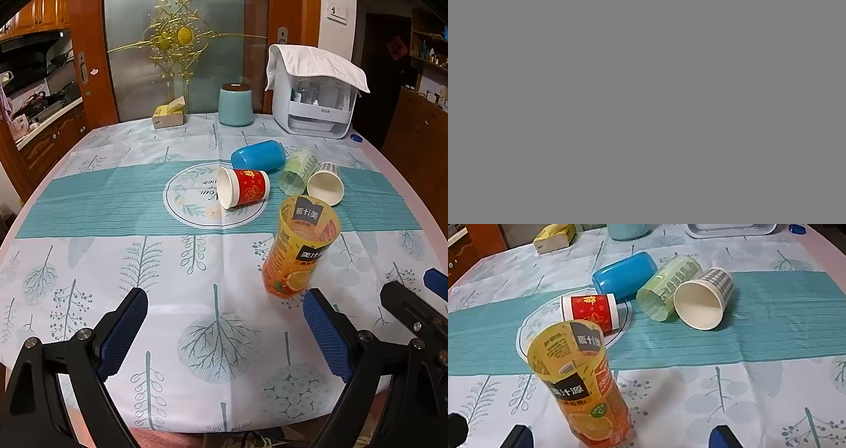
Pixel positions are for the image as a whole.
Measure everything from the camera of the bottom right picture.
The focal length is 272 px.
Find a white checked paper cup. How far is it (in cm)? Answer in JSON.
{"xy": [704, 305], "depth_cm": 35.1}
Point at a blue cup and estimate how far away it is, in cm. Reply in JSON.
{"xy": [626, 275], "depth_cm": 42.4}
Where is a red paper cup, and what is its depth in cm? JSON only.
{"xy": [594, 313], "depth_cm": 36.5}
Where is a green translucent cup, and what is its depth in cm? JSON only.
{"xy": [667, 287], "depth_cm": 36.5}
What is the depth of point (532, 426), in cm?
30.7
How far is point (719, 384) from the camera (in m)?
0.30
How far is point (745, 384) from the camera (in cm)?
28.8
